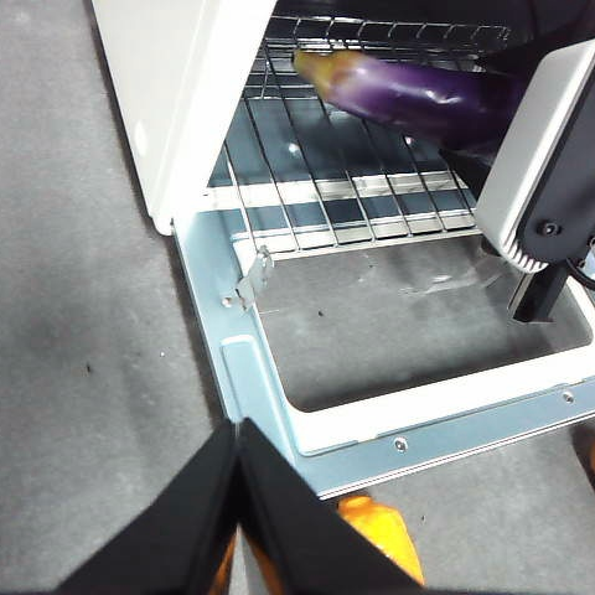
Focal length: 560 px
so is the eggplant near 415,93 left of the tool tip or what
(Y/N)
N
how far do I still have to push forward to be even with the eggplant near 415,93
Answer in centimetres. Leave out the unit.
17.8
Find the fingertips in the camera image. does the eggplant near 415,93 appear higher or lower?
higher
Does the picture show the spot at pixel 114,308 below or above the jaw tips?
above
